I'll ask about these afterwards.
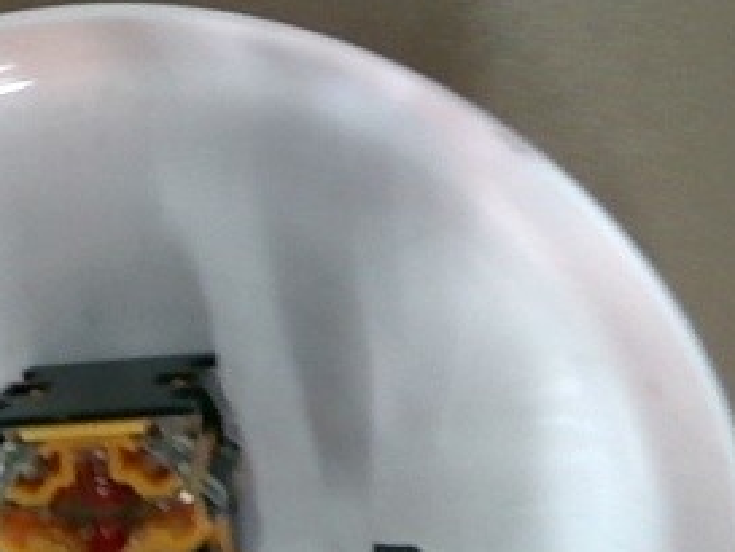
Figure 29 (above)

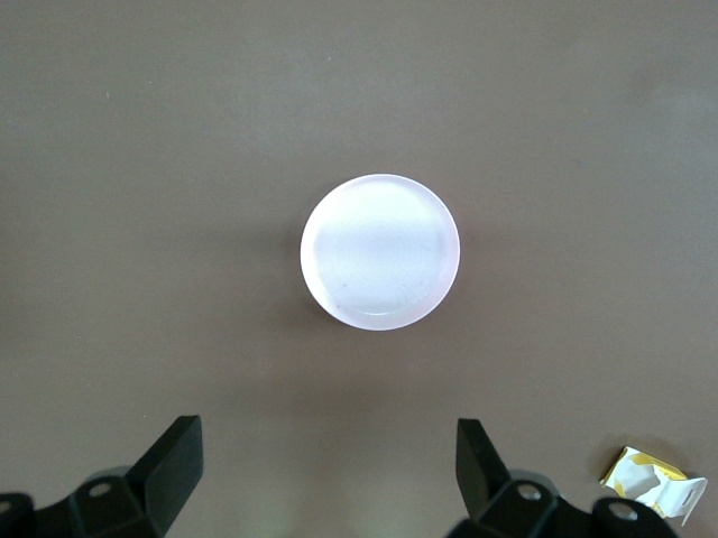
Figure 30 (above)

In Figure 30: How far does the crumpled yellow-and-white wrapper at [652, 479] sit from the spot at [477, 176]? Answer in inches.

~19.4 inches.

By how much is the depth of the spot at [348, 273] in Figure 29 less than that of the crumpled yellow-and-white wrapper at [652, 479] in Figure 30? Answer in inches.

17.2 inches.

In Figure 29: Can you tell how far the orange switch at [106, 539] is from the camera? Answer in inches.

~5.7 inches.

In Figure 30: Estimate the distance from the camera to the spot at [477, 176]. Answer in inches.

~20.0 inches.

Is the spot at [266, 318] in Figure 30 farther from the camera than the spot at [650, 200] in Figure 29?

Yes.

